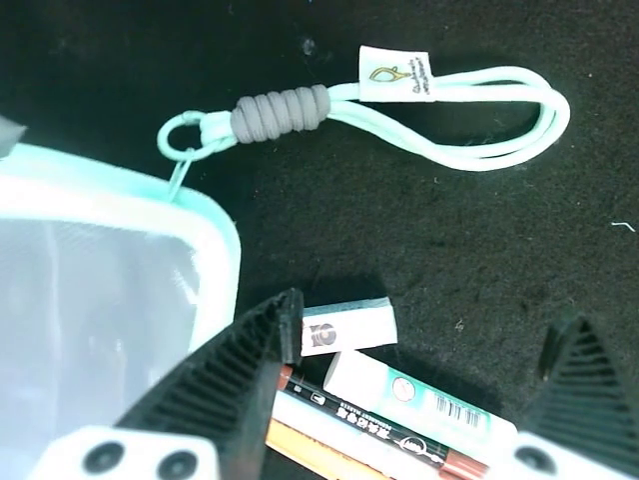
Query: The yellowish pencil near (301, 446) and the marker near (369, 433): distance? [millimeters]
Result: I get 31 mm.
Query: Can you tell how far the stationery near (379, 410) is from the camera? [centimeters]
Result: I'd estimate 18.9 cm.
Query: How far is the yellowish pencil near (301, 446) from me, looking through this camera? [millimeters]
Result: About 196 mm from the camera.
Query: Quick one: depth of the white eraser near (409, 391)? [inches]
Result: 7.4 in or so.
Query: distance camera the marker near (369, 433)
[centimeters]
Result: Somewhere near 19.4 cm.
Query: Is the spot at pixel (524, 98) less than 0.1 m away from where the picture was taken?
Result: no
